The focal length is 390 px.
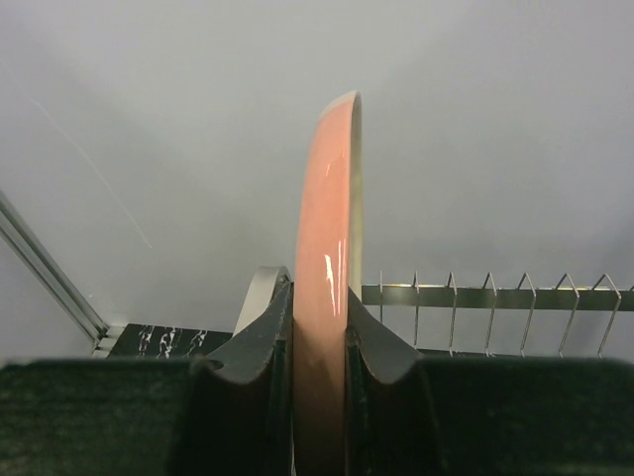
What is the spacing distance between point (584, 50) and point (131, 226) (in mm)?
616

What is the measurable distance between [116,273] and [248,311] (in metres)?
0.534

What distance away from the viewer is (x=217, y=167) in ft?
1.647

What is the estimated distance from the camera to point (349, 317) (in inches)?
4.12

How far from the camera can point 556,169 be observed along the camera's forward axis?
0.430 m

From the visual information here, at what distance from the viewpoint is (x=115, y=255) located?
0.665 meters

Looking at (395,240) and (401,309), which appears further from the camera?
(401,309)

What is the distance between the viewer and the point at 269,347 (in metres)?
0.085

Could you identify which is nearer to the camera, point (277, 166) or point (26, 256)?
point (277, 166)

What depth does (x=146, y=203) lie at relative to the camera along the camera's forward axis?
0.567 metres

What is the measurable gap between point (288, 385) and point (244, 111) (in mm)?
405

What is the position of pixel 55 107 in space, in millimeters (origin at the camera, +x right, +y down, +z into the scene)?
(-330, -168, 478)

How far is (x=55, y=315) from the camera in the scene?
73.9cm

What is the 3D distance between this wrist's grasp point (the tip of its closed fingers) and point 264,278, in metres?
0.158

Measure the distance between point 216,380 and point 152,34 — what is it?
1.500ft

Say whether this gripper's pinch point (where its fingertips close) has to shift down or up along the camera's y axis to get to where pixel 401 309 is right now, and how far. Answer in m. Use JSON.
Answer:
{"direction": "down", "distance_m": 0.092}

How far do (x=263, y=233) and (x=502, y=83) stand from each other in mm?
357

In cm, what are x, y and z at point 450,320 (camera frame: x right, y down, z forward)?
(21.4, 13.0, 64.2)

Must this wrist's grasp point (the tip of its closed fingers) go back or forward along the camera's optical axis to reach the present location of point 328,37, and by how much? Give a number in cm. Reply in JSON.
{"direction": "forward", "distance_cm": 22.6}

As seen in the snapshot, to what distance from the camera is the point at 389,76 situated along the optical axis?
0.391m

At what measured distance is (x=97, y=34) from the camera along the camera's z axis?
1.340 feet

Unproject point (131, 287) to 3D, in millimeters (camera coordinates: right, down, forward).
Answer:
(-356, 84, 724)

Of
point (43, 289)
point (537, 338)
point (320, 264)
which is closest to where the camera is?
point (320, 264)

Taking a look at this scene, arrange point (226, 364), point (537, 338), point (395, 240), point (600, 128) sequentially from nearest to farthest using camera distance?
point (226, 364), point (600, 128), point (395, 240), point (537, 338)

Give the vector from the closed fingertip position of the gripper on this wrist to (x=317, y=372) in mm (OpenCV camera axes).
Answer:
(1, 13, -52)

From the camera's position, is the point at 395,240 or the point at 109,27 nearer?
the point at 109,27

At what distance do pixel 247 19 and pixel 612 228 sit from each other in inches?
19.10
